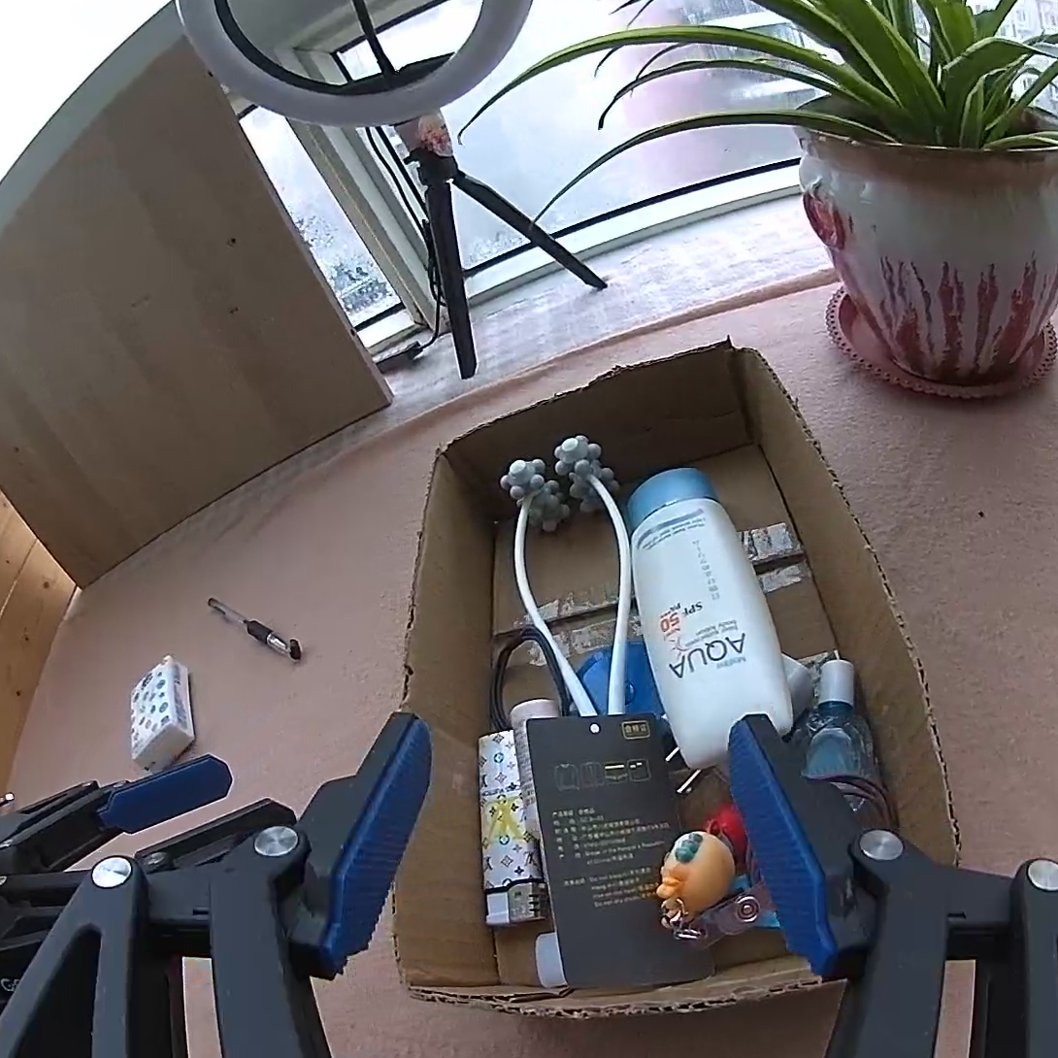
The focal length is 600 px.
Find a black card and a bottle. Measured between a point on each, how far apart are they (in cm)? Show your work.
Black card: pixel (613, 853), depth ≈ 17.9 cm
Bottle: pixel (706, 635), depth ≈ 19.4 cm
Difference across the image ≈ 7.7 cm
Depth difference = 19.4 − 17.9 = 1.5 cm
Distance = √(difference across the image² + depth difference²) = √(7.7² + 1.5²) = 7.8 cm
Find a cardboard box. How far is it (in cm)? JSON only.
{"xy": [429, 577], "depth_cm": 25.6}
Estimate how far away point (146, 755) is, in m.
0.321
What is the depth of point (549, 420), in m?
0.294
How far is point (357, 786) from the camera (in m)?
0.088
